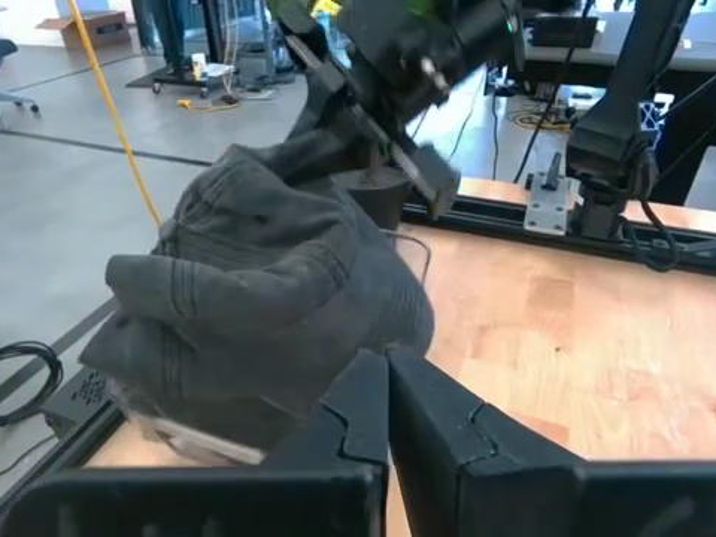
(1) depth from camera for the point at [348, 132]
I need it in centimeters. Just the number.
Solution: 31.9
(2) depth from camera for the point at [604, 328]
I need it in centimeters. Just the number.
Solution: 49.8
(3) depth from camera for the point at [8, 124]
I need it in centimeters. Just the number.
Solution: 365.6
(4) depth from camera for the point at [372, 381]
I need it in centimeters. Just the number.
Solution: 8.5
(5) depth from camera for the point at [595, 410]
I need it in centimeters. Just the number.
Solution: 41.3
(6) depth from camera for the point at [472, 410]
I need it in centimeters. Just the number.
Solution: 7.3
